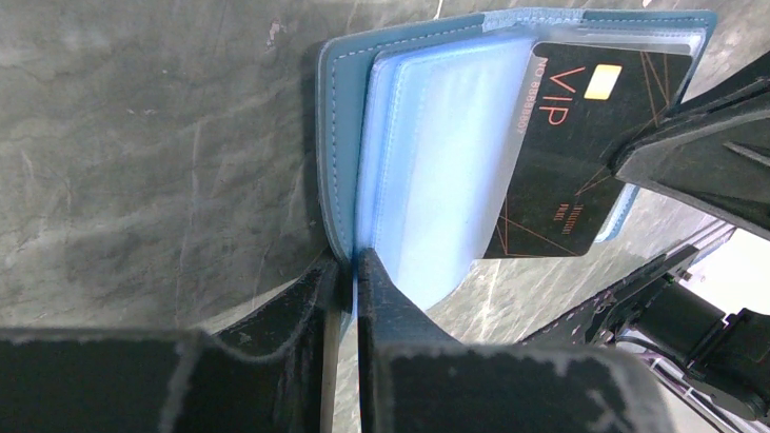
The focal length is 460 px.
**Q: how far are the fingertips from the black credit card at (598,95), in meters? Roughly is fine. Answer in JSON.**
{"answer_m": 0.09}

